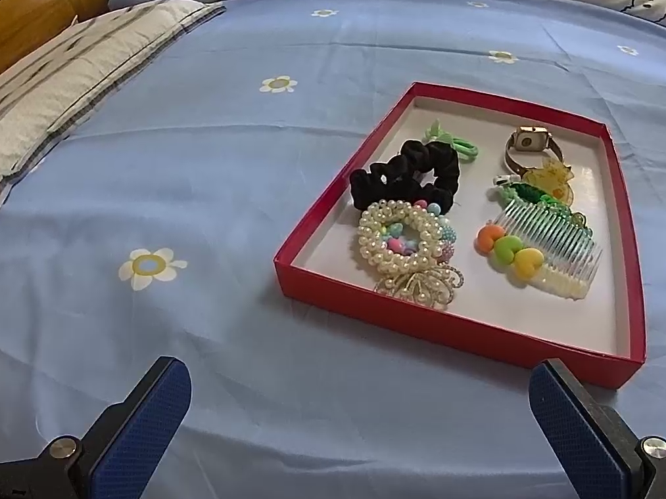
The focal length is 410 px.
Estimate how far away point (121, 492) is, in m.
0.06
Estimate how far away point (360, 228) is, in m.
0.26
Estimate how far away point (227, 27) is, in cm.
64.5
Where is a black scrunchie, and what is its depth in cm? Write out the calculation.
Location: (395, 182)
Edges: (403, 200), (405, 142)
Apparent size = √((405 − 403)² + (200 − 142)²) = 58 px
Real size ≈ 4.1 cm
Depth = focal length × real size / apparent size = 410 × 4.1 / 58 = 29.0 cm
